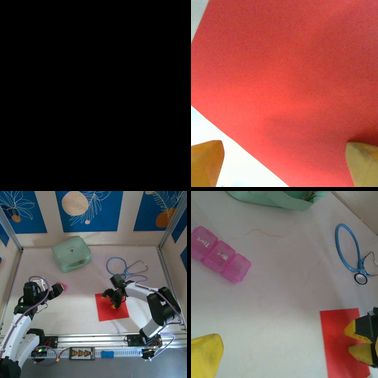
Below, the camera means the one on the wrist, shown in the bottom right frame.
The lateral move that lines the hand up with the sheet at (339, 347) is 4 inches right.
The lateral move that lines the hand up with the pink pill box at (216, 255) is 4 inches left.
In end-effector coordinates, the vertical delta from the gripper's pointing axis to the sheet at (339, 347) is 9 inches down.
